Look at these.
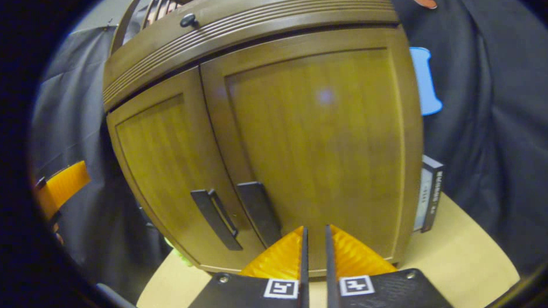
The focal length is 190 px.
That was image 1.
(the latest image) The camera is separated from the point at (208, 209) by twenty-seven centimetres.
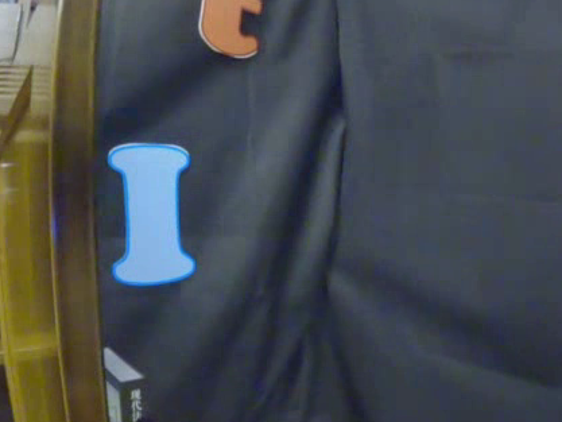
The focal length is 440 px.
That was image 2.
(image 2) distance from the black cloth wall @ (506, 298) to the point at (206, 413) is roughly seventy-one centimetres
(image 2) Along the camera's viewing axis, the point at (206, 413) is eighty-nine centimetres out.
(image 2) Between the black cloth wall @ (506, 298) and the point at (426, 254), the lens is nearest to the black cloth wall @ (506, 298).
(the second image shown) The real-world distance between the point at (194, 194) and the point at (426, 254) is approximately forty-eight centimetres.
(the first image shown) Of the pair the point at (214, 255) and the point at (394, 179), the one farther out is the point at (214, 255).
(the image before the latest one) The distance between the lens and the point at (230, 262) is thirty-nine centimetres.
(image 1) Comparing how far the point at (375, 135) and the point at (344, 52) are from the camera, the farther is the point at (375, 135).
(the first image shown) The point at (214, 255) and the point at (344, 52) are fifty-three centimetres apart.
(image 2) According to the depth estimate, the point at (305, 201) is ninety-nine centimetres from the camera.
